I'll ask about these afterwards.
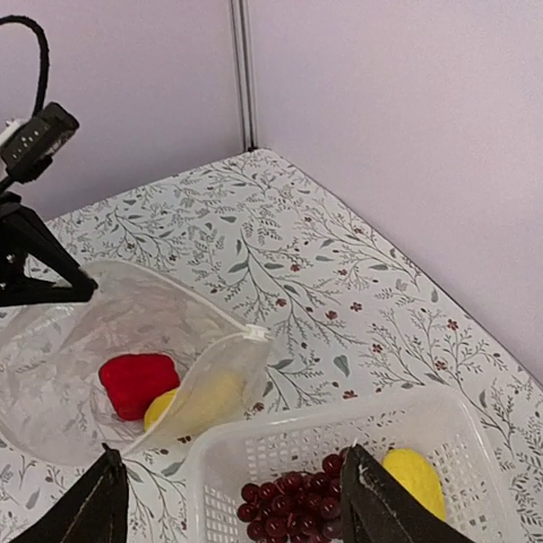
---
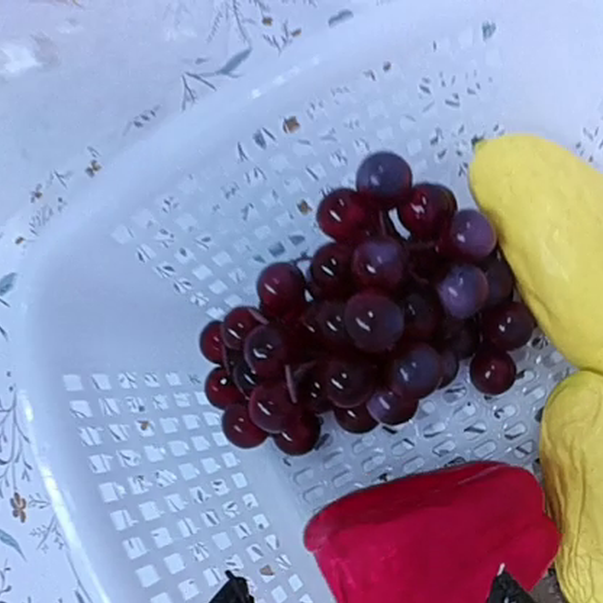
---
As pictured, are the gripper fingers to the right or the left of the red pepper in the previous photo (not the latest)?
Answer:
Right
